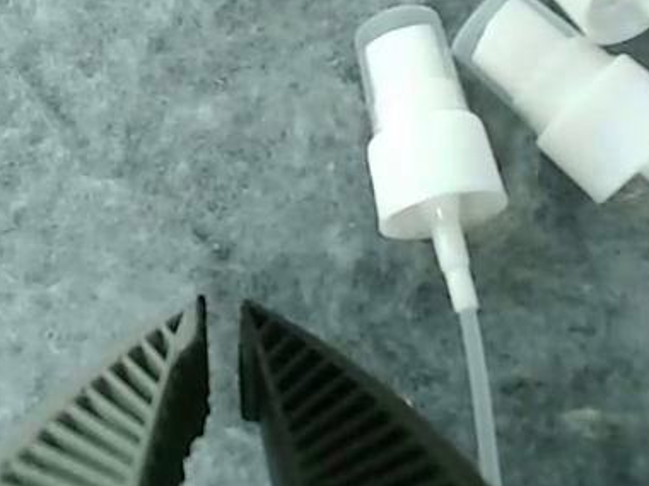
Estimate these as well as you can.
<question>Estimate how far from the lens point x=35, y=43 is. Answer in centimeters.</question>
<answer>15.7</answer>
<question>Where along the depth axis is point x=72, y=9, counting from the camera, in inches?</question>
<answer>6.2</answer>
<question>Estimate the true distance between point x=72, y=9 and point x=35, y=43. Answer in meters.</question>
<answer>0.010</answer>
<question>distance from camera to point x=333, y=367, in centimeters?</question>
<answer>11.5</answer>
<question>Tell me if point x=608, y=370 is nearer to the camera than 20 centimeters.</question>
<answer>yes</answer>
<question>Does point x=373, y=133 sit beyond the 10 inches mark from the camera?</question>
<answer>no</answer>
